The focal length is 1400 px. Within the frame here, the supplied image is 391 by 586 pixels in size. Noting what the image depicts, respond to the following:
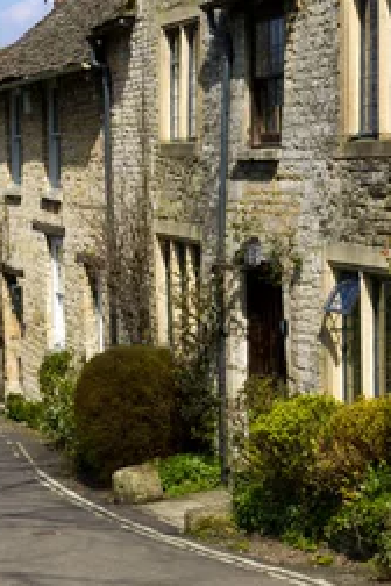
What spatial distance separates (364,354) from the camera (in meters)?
13.6

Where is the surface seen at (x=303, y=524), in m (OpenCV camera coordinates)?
(1.00, 2.13, 13.17)

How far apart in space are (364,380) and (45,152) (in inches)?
484

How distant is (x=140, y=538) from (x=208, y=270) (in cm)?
438

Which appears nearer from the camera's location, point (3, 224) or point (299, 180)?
point (299, 180)

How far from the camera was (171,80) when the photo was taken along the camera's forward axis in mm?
18876

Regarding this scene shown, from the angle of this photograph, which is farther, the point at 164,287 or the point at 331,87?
the point at 164,287

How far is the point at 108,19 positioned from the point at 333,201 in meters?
7.21

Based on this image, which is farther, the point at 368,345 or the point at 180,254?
the point at 180,254

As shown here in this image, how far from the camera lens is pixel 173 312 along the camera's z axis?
19100 mm

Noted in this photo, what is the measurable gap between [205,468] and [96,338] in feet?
19.0

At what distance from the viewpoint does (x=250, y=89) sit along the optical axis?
16.2m

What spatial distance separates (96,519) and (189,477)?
1781mm

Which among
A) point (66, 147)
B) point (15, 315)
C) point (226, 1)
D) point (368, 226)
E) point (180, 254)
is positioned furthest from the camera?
point (15, 315)

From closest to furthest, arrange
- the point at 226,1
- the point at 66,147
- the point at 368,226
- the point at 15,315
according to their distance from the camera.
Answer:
the point at 368,226 → the point at 226,1 → the point at 66,147 → the point at 15,315

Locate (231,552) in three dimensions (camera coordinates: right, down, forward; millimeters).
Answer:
(341, 2414, 13363)

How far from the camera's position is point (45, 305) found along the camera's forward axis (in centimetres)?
2522

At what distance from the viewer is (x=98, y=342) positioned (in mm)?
22326

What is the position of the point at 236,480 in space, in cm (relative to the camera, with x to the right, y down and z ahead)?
(45, 205, 1563)

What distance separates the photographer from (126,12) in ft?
64.0

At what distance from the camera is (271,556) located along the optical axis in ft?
42.3

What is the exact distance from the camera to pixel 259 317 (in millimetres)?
16507

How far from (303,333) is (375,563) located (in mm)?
3901
